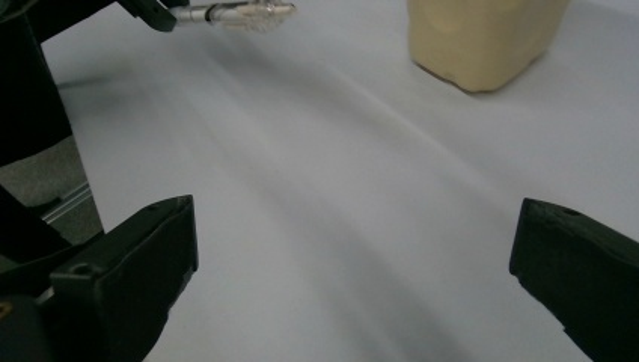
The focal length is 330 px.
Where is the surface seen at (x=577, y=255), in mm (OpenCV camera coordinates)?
(55, 16, 70)

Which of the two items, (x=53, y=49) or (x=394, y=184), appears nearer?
(x=394, y=184)

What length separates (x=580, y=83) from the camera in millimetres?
214

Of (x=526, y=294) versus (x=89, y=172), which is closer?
(x=526, y=294)

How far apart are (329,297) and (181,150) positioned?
0.584 feet

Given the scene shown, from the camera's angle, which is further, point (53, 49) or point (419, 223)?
point (53, 49)

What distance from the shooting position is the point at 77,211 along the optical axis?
47.15 inches

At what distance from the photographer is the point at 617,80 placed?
0.208 metres

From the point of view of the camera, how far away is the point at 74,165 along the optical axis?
133.9 centimetres

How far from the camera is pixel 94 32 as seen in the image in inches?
17.07

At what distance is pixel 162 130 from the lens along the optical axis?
297 millimetres

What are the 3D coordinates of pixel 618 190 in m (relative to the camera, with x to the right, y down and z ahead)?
(0.161, 0.005, 0.174)

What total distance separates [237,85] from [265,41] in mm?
61

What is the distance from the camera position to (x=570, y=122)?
0.660 ft

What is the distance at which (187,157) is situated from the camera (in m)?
0.270

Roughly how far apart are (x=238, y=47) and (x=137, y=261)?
0.315m

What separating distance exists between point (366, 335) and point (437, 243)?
0.207 ft
